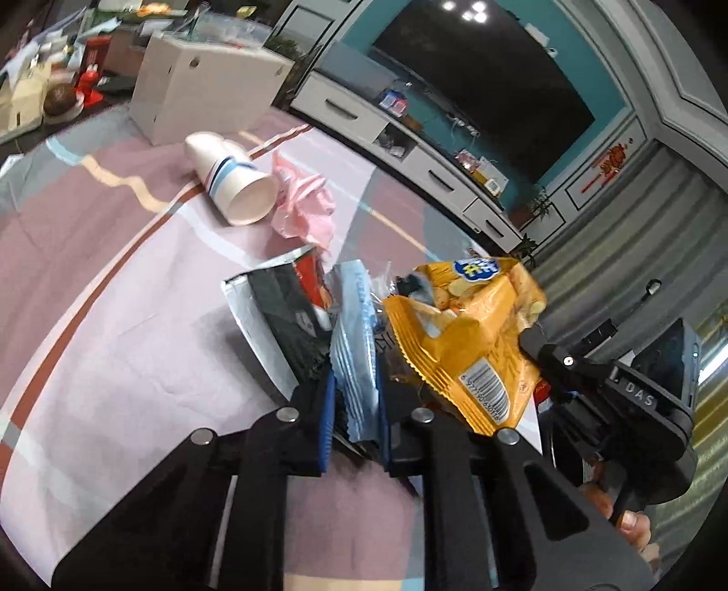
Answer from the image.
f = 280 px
how far is the black-and-silver packet at pixel (278, 318) from the pale blue wrapper at pixel (357, 346) in real life
Round it. Don't use digits. Two inches
how far is the patterned mat at pixel (114, 318) from the spot at (416, 115) in real life
Round it. Don't use digits. Eighty-five inches
how far is the chip bag at pixel (460, 346) from the spot at (360, 299) in real life
Round it. Don't use digits. Two inches
how far is the crumpled pink bag at pixel (303, 205) from the white box at pixel (200, 87) in real life
Round it. Don't use digits. Eight inches
how far is the spot at (433, 89) from the spot at (401, 395) in real life
Round it. Don't use digits. Eighty-four inches
how far is the spot at (477, 424) from the spot at (501, 201) in real life
Round it. Don't use digits. Ninety-eight inches
